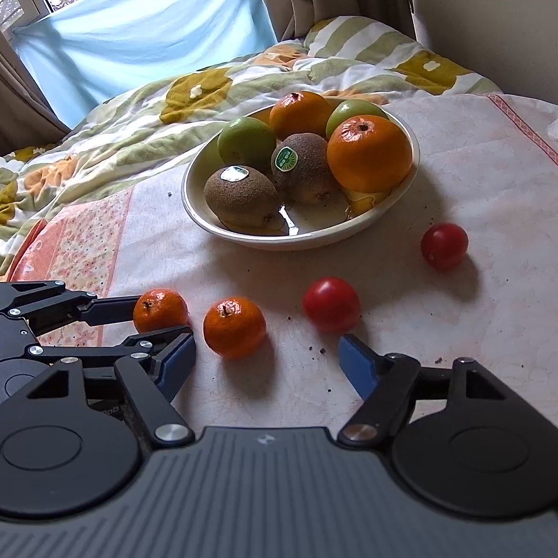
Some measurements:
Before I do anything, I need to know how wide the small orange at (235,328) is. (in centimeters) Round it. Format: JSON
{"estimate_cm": 4}
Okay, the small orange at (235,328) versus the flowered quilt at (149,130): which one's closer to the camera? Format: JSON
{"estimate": "small orange"}
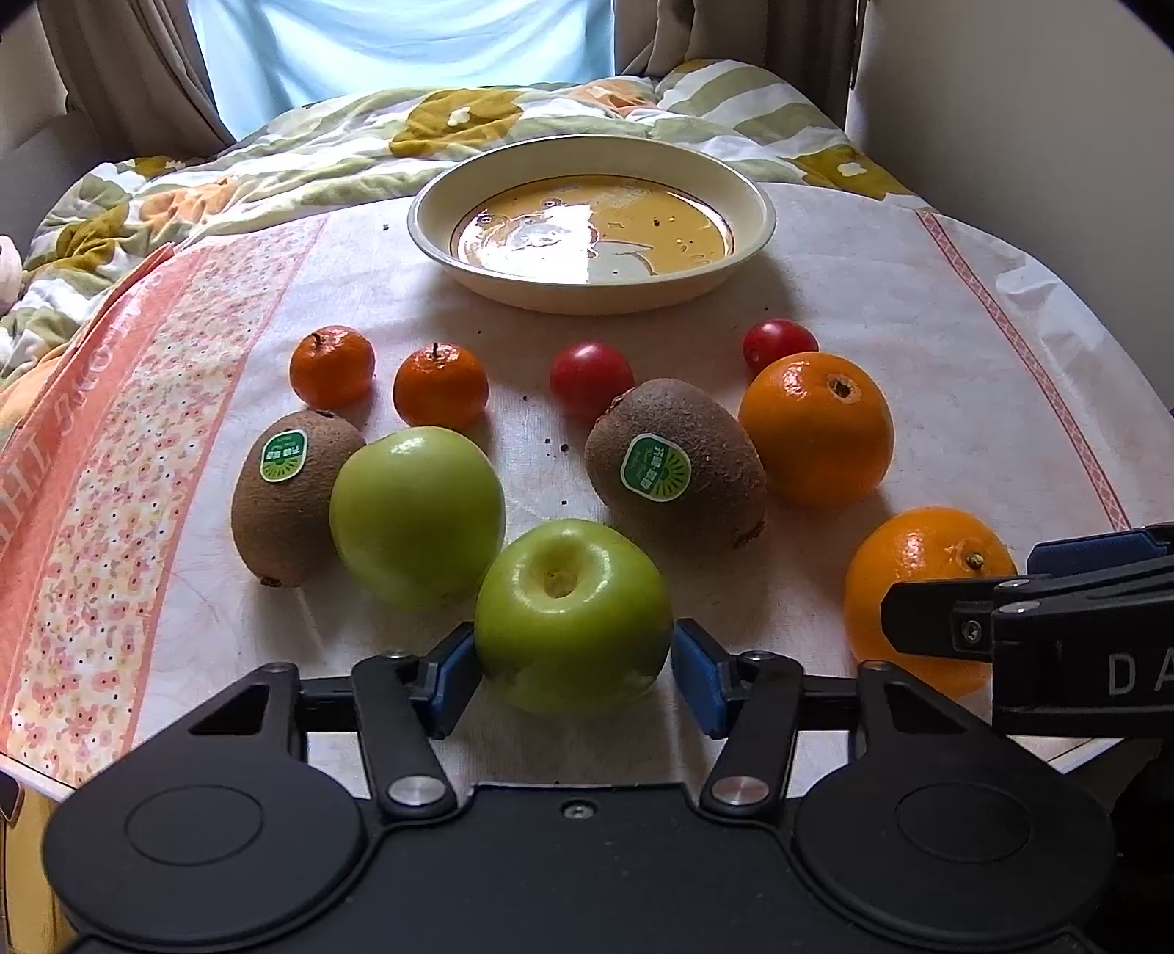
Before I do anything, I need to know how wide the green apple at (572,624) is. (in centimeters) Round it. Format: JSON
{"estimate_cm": 5}
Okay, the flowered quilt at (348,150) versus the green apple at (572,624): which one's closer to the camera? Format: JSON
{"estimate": "green apple"}
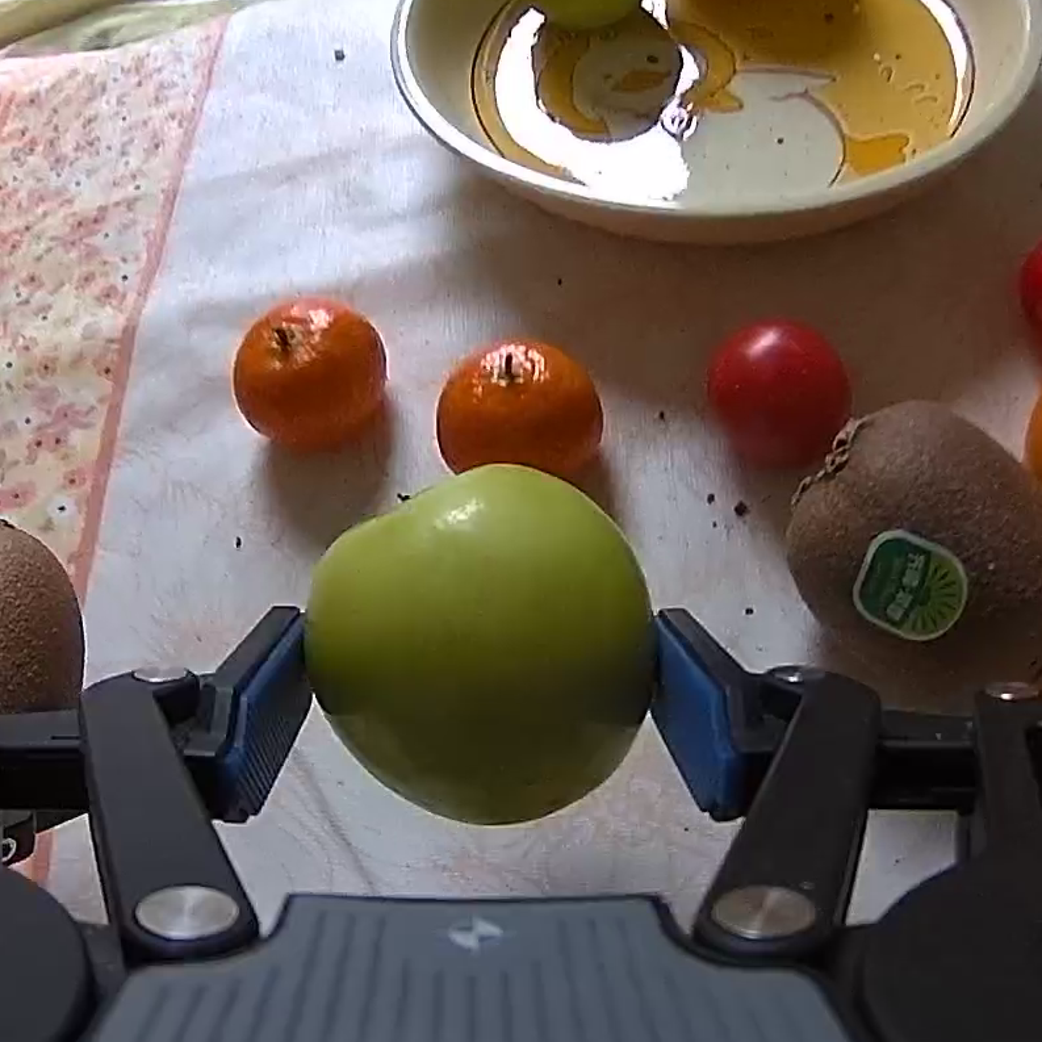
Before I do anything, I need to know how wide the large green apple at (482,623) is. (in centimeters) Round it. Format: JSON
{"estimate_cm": 5}
